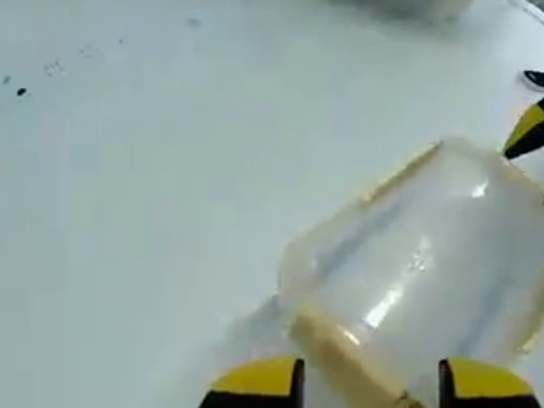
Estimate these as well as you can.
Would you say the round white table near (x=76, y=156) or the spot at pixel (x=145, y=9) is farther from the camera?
spot at pixel (x=145, y=9)
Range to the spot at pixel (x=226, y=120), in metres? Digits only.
0.298
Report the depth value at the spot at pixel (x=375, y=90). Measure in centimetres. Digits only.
36.8
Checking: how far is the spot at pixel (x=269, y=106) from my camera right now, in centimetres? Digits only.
31.8
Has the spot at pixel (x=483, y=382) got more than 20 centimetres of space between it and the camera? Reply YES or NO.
NO
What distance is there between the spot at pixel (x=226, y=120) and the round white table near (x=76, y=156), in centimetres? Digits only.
12.4
